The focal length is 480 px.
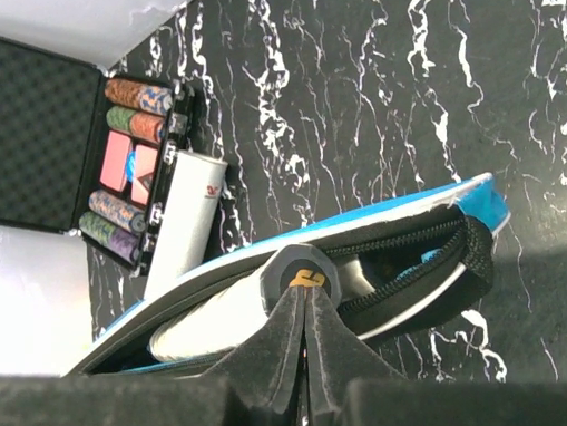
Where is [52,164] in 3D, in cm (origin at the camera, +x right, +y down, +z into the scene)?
(-39.4, -8.2, 85.0)

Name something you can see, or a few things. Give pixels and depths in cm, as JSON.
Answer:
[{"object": "long white tube", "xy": [188, 219], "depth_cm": 65.0}, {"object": "white-wrapped racket handle", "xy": [205, 323], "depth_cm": 21.9}]

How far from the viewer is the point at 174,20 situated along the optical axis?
0.793 m

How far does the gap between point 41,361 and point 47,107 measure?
44.8 cm

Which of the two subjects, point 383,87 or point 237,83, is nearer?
point 383,87

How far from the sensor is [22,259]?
0.897 m

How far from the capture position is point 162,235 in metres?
0.670

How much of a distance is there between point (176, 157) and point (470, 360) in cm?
48.7

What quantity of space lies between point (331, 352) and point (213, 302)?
137 mm

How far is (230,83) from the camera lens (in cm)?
68.9

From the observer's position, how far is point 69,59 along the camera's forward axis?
0.829 meters

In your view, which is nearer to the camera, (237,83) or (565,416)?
(565,416)

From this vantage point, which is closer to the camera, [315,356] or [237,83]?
[315,356]

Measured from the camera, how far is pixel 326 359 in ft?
0.283

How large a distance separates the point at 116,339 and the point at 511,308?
329 millimetres

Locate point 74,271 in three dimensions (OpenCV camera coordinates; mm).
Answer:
(-399, 113, 938)

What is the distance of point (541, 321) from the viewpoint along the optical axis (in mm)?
392

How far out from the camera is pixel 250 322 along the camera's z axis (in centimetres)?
20.0
